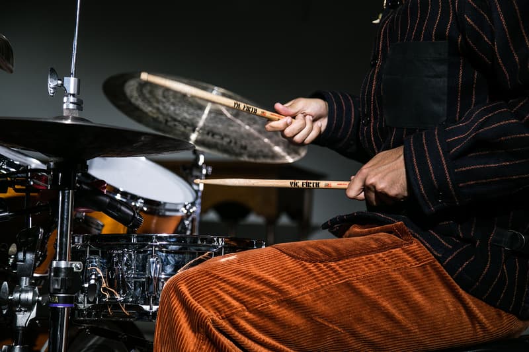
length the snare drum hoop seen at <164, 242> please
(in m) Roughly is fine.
0.4 m
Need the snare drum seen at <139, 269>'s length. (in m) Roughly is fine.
0.4 m
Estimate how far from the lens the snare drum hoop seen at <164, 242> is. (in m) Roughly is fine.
1.6 m
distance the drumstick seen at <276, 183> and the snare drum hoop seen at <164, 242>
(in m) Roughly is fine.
0.3 m
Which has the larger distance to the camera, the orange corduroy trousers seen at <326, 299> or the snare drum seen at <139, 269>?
the snare drum
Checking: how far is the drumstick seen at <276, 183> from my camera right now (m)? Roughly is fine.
1.4 m
